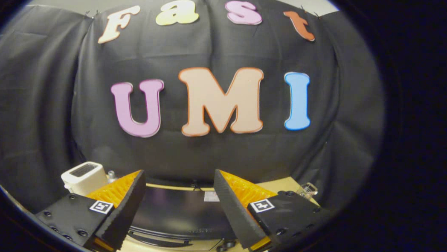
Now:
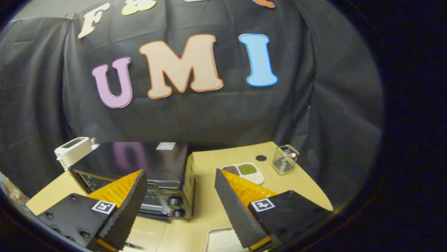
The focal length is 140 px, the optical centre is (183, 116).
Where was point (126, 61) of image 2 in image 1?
[159, 85]
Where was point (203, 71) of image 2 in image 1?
[246, 112]
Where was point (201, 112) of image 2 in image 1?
[235, 152]
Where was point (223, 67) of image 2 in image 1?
[264, 107]
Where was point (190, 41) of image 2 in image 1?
[238, 74]
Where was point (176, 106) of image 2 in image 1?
[207, 144]
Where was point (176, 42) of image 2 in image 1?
[221, 73]
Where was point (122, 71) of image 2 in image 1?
[151, 96]
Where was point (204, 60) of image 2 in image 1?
[250, 98]
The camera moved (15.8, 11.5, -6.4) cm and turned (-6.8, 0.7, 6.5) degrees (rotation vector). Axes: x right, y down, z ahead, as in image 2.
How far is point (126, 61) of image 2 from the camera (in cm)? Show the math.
In image 1: (159, 85)
Lens distortion: too large to triangulate
Depth ≈ 63.5 cm
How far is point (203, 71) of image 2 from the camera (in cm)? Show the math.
In image 1: (246, 112)
Lens distortion: too large to triangulate
Depth ≈ 60.5 cm
